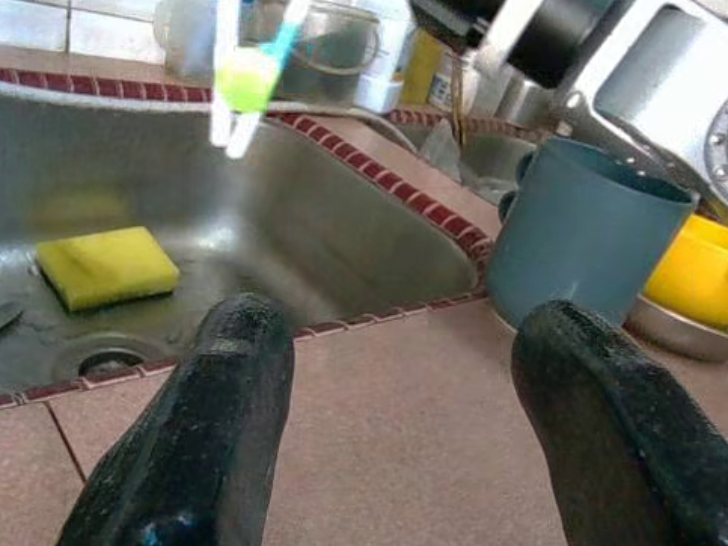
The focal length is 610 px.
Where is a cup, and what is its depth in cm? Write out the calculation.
Position in the image: (591, 225)
Edges: (506, 215), (645, 279)
Size in pixels = sqrt((645 - 506)^2 + (279 - 215)^2) = 153 px
Actual size: about 7.9 cm
Distance from the camera = focal length * actual size / size in pixels = 610 * 7.9 / 153 = 31.5 cm
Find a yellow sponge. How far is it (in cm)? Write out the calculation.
Position in the image: (95, 270)
Edges: (48, 278), (167, 256)
Size in pixels = sqrt((167 - 48)^2 + (278 - 256)^2) = 121 px
Actual size: about 9.6 cm
Distance from the camera = focal length * actual size / size in pixels = 610 * 9.6 / 121 = 48.4 cm
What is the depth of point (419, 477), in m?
0.216
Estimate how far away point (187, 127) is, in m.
0.529
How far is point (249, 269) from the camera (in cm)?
59.7
